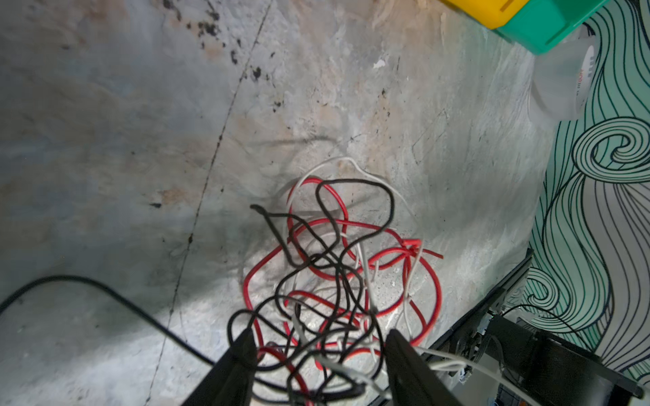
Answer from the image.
> Viewed in portrait after an anticlockwise quarter-turn, does the yellow bin at (493,13) lie toward the bottom or top?
Top
> In photo terms, if a rope tied to the yellow bin at (493,13) is pulled leftwards, does the yellow bin at (493,13) move toward the centre or away from the centre?
Toward the centre
> Pulling the green bin at (547,20) toward the side edge of the photo it's farthest from: left or right?
Left
